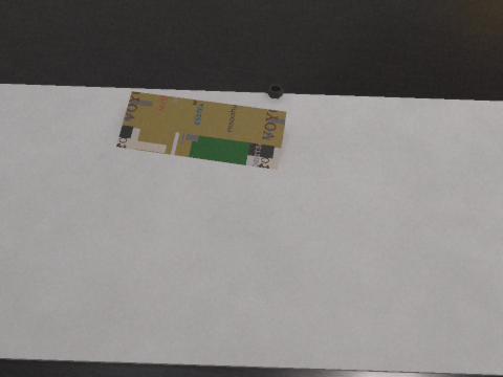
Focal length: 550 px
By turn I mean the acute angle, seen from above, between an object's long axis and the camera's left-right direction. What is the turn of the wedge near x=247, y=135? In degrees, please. 9°
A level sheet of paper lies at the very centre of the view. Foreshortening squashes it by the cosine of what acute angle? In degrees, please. 41°
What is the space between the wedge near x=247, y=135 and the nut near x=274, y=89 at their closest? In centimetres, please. 4cm
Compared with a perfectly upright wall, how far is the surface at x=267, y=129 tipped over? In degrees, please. 71°
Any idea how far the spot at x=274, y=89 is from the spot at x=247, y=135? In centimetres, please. 7cm
